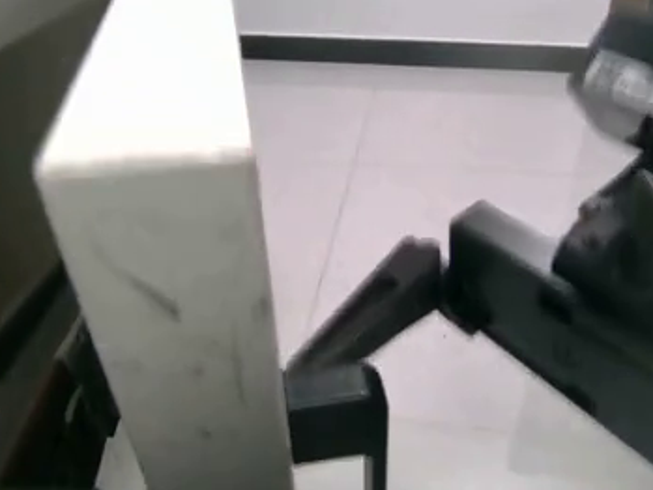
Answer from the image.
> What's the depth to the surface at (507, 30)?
Around 153.9 cm.
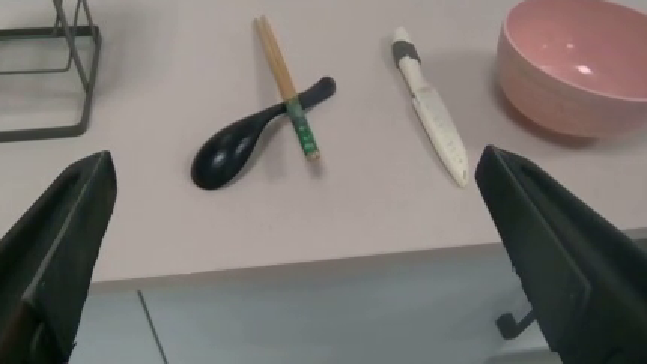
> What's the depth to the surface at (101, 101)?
Around 42.1 cm.
